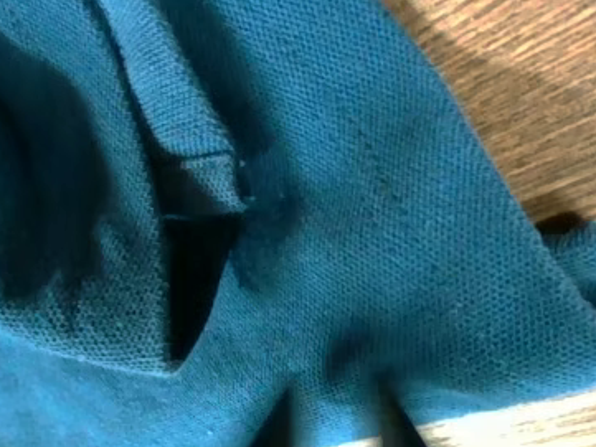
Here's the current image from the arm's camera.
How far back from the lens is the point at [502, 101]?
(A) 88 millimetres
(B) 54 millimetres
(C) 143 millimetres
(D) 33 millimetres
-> A
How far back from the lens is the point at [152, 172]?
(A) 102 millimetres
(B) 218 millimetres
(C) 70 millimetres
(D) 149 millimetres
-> A
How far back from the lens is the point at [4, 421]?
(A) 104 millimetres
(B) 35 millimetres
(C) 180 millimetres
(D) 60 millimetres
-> C
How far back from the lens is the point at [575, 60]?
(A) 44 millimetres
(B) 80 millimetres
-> B
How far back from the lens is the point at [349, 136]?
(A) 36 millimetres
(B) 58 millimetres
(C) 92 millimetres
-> C
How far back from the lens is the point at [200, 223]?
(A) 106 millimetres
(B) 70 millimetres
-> A
